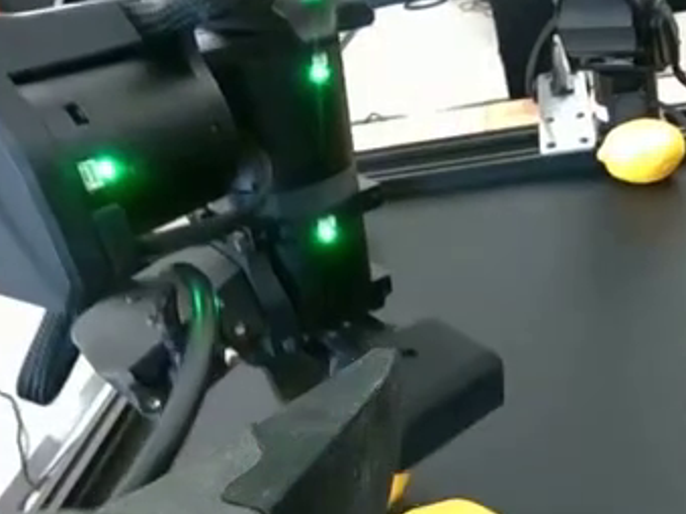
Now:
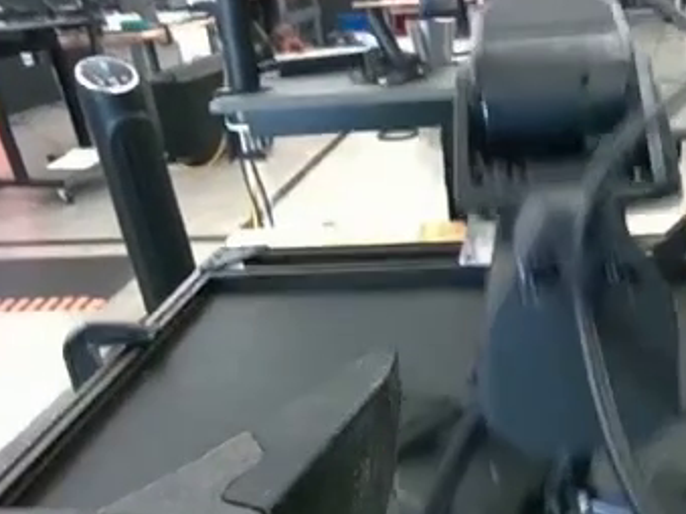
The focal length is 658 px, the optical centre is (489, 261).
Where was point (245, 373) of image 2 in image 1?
hidden
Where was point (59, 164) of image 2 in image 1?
hidden
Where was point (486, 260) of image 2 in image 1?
[574, 144]
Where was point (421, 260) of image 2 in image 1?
[497, 151]
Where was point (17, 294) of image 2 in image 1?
hidden
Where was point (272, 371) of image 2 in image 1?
hidden
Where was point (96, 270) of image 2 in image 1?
hidden
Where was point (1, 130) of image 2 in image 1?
hidden
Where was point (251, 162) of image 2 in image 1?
hidden
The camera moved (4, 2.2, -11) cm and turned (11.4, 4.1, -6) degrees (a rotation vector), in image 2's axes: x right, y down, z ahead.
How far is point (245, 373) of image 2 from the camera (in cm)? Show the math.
Same point in image 1: hidden, so can't triangulate
Depth ≈ 58.1 cm
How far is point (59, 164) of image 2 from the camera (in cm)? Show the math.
Same point in image 1: hidden, so can't triangulate
Depth ≈ 385.9 cm
